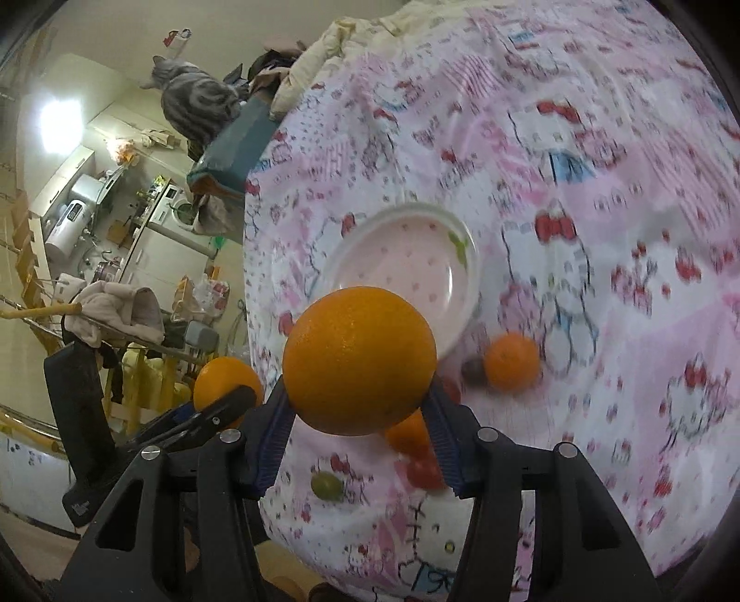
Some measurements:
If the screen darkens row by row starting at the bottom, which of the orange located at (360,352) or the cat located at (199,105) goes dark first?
The orange
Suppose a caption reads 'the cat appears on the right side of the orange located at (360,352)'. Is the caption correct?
No
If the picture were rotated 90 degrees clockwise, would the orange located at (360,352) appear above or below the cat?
Below
